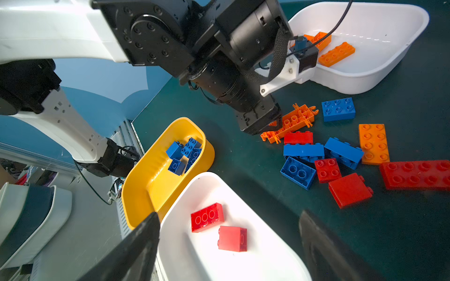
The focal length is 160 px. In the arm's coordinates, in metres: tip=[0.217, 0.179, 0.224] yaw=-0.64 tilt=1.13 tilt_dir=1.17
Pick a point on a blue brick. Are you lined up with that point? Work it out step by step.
Blue brick: at (296, 171)
Going straight down, the gripper lands at: (276, 232)
Error right in the image ≈ 0.042 m
Error up in the image ≈ 0.085 m
Image right, in the arm's axes = (cos(yaw), sin(yaw)) = (cos(-0.64), sin(-0.64)) = (0.802, -0.597)
Image up, in the arm's axes = (-sin(yaw), cos(yaw)) = (0.597, 0.802)
Move = error right × image right + error up × image up = 0.042 × (0.802, -0.597) + 0.085 × (0.597, 0.802) = (0.084, 0.043) m
New position = tip + move = (0.217, 0.179) + (0.084, 0.043) = (0.301, 0.222) m
Distance to move = √(0.084² + 0.043²) = 0.094 m
Lined up (within 0.02 m)? 0.094 ≥ 0.02, so no
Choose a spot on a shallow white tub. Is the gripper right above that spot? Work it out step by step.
Shallow white tub: at (191, 258)
Going straight down, the gripper lands at: (276, 232)
Error right in the image ≈ -0.177 m
Error up in the image ≈ -0.031 m
Image right, in the arm's axes = (cos(yaw), sin(yaw)) = (cos(-0.64), sin(-0.64)) = (0.802, -0.597)
Image up, in the arm's axes = (-sin(yaw), cos(yaw)) = (0.597, 0.802)
Move = error right × image right + error up × image up = -0.177 × (0.802, -0.597) + (-0.031) × (0.597, 0.802) = (-0.160, 0.081) m
New position = tip + move = (0.217, 0.179) + (-0.160, 0.081) = (0.057, 0.260) m
Distance to move = √((-0.160)² + 0.081²) = 0.179 m
Lined up (within 0.02 m)? 0.179 ≥ 0.02, so no
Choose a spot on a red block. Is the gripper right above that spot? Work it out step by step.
Red block: at (208, 217)
Going straight down, the gripper lands at: (276, 232)
Error right in the image ≈ -0.132 m
Error up in the image ≈ 0.030 m
Image right, in the arm's axes = (cos(yaw), sin(yaw)) = (cos(-0.64), sin(-0.64)) = (0.802, -0.597)
Image up, in the arm's axes = (-sin(yaw), cos(yaw)) = (0.597, 0.802)
Move = error right × image right + error up × image up = -0.132 × (0.802, -0.597) + 0.030 × (0.597, 0.802) = (-0.088, 0.103) m
New position = tip + move = (0.217, 0.179) + (-0.088, 0.103) = (0.129, 0.282) m
Distance to move = √((-0.088)² + 0.103²) = 0.135 m
Lined up (within 0.02 m)? 0.135 ≥ 0.02, so no
